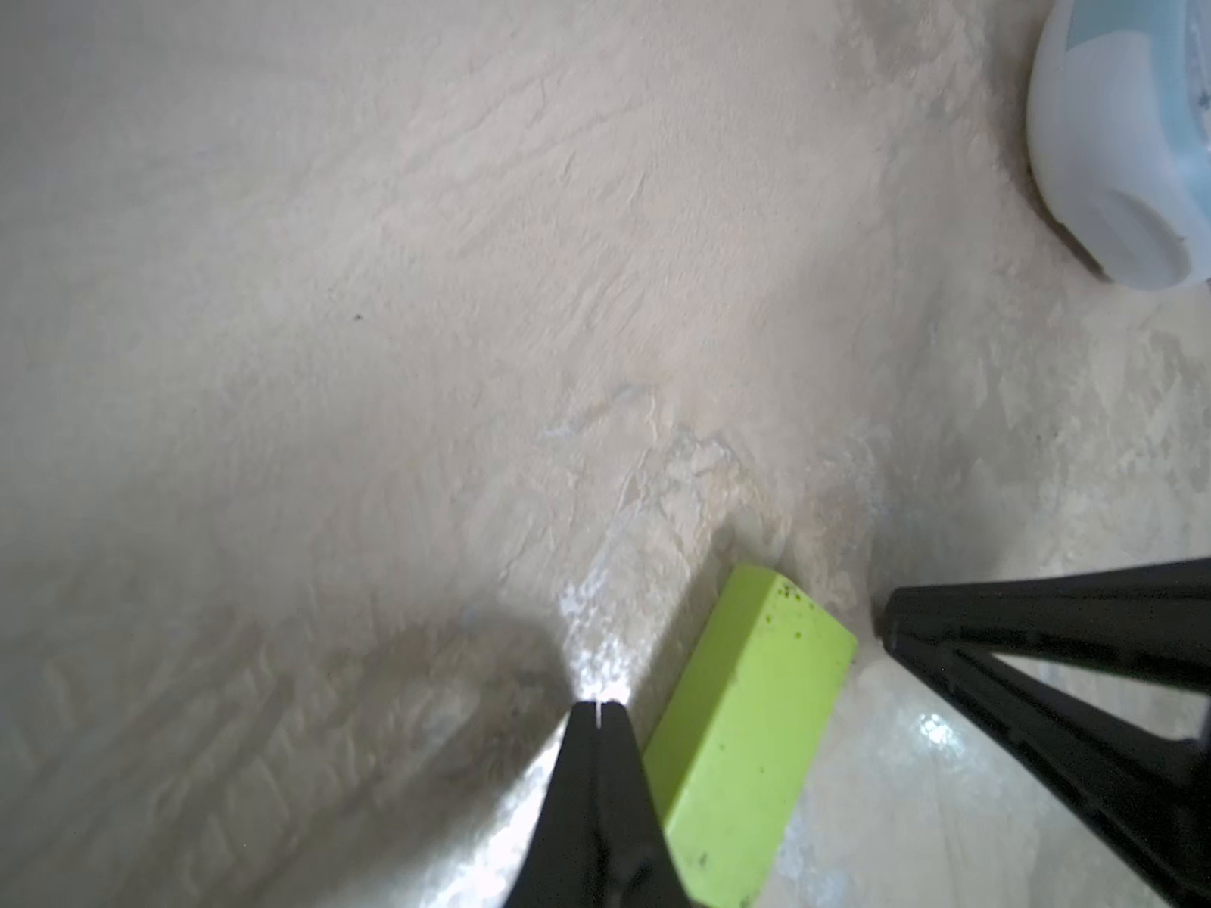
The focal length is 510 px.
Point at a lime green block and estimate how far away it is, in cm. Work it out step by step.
Location: (742, 726)
Endpoints: (666, 710), (809, 766)
Size in the image = sqrt((809 - 666)^2 + (766 - 710)^2) = 154 px
Actual size ≈ 3.2 cm
Distance from the camera = focal length * actual size / size in the image = 510 * 3.2 / 154 = 10.6 cm
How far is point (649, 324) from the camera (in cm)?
11.4
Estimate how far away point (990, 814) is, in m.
0.15
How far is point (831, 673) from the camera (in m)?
0.11
